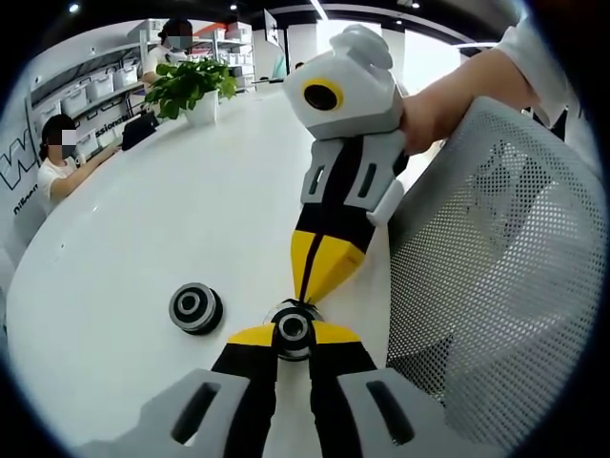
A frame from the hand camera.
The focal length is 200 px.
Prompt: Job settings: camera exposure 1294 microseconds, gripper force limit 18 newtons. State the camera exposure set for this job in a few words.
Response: 1294 microseconds

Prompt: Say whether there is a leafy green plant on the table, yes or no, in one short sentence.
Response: Yes, there is a leafy green plant on the table.

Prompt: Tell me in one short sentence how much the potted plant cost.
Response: The photo can't show what the potted plant cost.

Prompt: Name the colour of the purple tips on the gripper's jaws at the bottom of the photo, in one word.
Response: Yellow

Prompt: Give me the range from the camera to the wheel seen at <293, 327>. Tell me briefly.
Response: Close to 13.0 cm.

